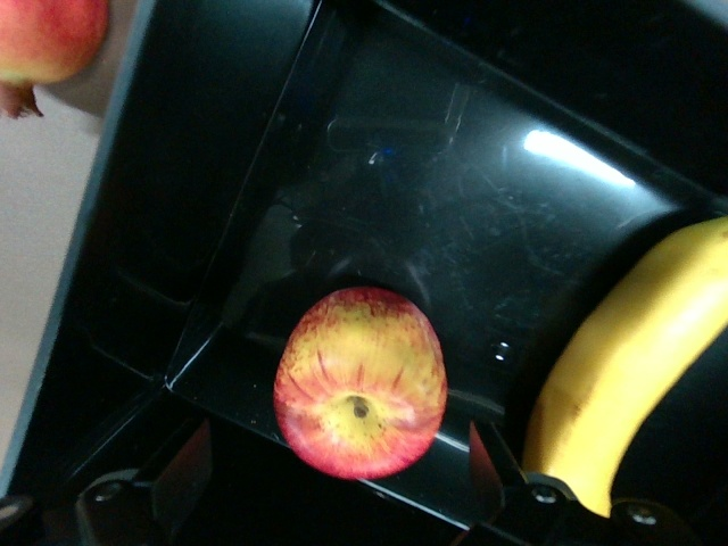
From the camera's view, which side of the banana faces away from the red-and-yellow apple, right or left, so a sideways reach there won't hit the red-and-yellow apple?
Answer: right
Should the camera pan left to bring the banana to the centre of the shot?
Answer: no
